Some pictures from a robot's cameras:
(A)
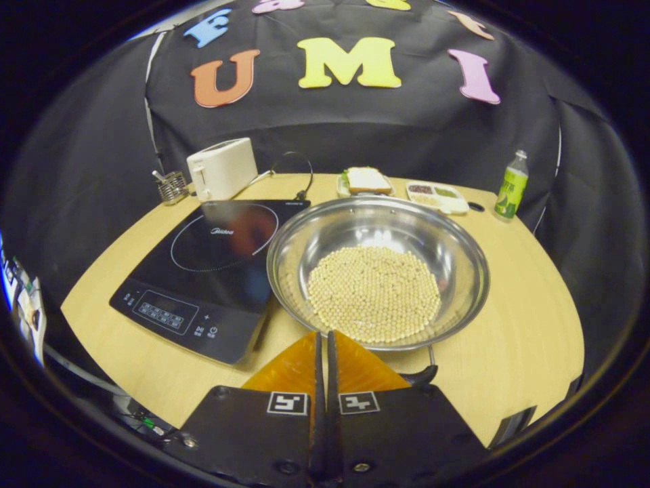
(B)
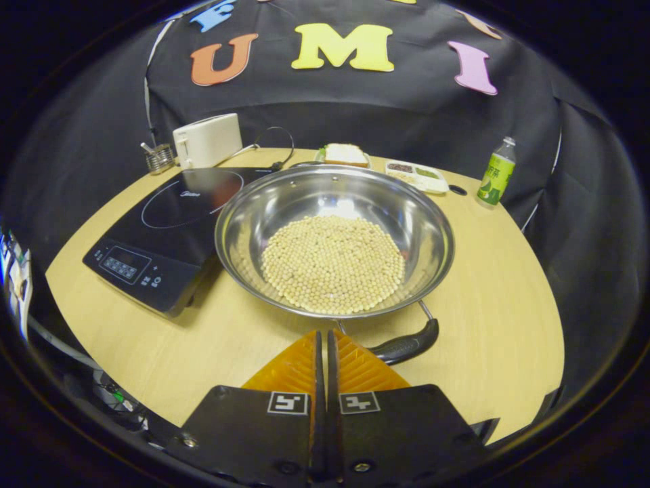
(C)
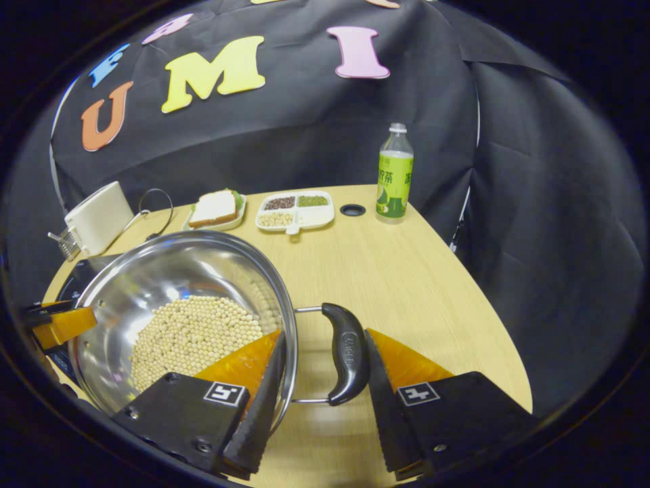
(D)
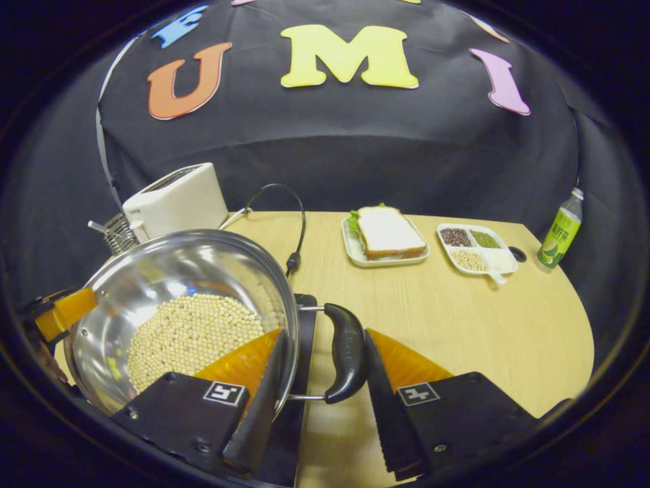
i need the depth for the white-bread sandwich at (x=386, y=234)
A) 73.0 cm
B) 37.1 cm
B)
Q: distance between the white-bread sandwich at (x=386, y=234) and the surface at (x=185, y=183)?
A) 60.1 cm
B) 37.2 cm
B)
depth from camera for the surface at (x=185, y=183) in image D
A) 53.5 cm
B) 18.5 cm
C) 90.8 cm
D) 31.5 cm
D)
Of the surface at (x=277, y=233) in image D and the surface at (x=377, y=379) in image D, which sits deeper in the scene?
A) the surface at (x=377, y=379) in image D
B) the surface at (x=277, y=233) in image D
B)
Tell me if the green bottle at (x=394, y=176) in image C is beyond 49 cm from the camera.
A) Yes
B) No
B)
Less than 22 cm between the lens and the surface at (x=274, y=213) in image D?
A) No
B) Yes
A)
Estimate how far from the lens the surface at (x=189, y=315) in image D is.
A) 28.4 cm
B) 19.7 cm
B)
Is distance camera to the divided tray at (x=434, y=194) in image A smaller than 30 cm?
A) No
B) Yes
A)
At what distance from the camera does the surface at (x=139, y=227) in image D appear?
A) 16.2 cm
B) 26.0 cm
B)
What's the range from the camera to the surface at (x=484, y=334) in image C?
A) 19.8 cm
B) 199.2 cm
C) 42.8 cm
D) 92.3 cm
A)
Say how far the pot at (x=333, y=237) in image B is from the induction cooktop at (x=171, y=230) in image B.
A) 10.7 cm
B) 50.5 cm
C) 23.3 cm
C)
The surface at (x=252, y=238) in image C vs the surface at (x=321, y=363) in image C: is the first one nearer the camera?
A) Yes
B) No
B)
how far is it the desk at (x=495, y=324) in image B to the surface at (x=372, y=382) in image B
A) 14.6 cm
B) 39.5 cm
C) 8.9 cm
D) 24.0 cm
D)
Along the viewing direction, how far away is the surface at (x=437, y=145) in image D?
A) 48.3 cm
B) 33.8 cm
A)
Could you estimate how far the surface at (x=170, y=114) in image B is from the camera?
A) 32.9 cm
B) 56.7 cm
B)
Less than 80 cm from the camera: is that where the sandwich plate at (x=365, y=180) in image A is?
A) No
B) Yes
B)
